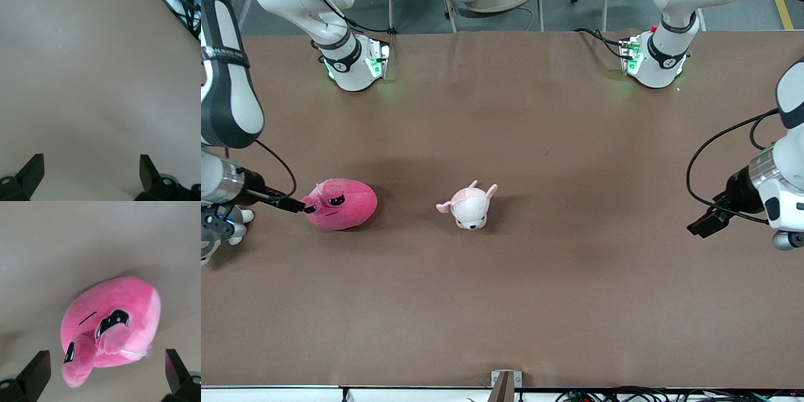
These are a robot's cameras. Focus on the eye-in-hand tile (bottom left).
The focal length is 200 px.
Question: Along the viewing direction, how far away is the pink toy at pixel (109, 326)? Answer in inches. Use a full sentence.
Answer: The camera sees the pink toy at pixel (109, 326) at a depth of 8.8 inches.

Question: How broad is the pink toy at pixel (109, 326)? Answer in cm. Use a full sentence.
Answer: For the pink toy at pixel (109, 326), the width is 17.2 centimetres.

